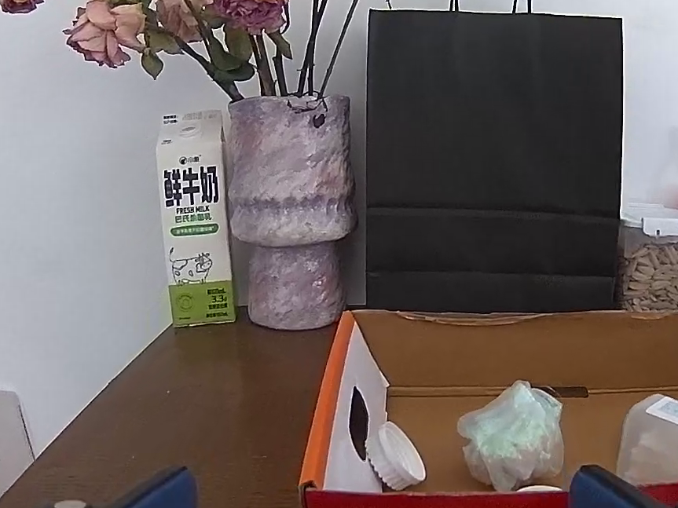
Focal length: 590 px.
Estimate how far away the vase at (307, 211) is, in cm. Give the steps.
True span: about 12.6 cm
Edge pixels: (231, 215), (353, 210)
Span in the image = sqrt((353 - 231)^2 + (215 - 210)^2) = 122 px
Distance from the camera = focal length * true span / span in the image = 590 * 12.6 / 122 = 60.9 cm
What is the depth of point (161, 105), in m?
0.654
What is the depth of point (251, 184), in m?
0.562
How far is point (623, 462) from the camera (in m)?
0.309
